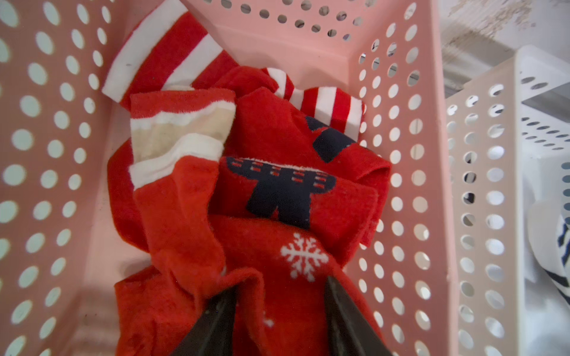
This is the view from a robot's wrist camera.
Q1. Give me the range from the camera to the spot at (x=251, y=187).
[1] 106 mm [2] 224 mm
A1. [1]

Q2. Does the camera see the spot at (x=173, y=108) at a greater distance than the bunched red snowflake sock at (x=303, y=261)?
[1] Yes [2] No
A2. [1]

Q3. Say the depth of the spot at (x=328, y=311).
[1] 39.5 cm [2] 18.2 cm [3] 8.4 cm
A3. [3]

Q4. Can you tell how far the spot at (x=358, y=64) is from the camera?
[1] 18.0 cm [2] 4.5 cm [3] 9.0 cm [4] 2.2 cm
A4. [1]

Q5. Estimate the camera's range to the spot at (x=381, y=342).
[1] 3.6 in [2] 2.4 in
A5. [2]

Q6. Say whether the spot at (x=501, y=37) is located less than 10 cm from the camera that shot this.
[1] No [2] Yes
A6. [1]

